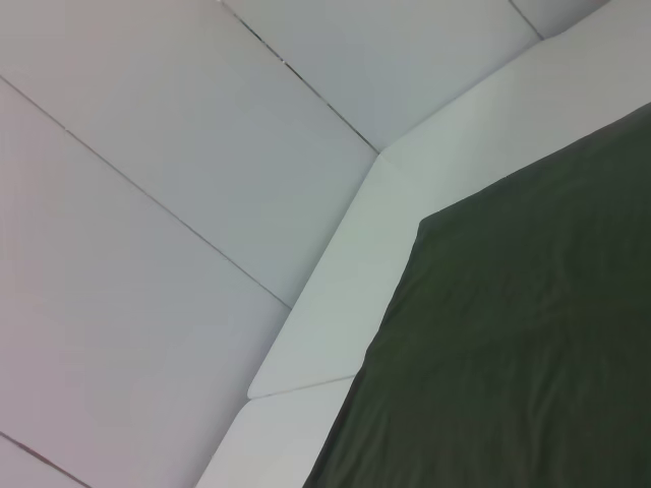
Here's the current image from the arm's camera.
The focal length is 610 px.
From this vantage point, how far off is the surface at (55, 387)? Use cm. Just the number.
83.9
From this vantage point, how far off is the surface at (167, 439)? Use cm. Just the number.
89.9
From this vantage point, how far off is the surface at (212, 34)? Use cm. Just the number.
106.5
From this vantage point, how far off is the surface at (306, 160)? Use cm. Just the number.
114.3
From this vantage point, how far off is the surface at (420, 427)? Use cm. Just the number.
54.0
